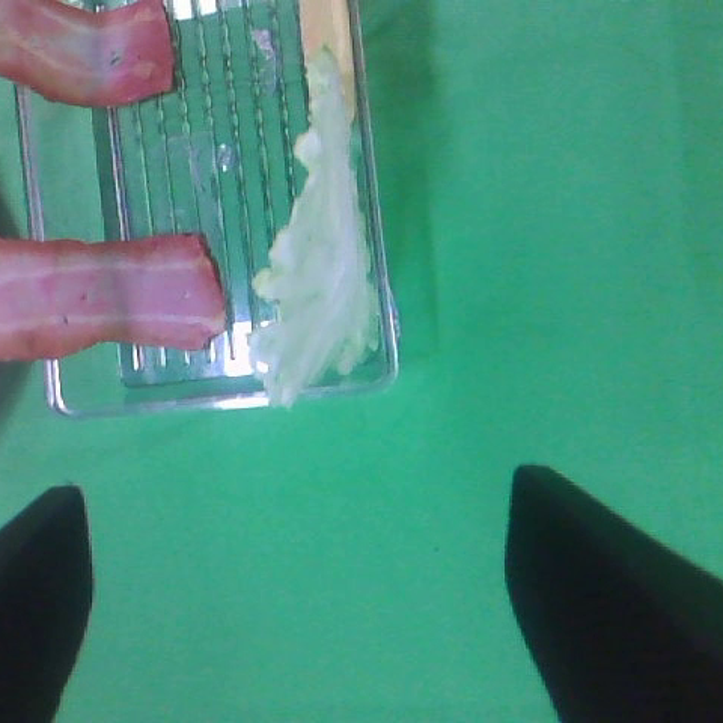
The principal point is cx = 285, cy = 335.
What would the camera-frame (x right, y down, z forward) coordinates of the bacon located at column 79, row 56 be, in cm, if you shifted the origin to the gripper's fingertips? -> (-8.6, -14.7, 19.6)
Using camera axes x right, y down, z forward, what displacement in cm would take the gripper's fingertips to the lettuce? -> (1.0, -4.7, 10.3)
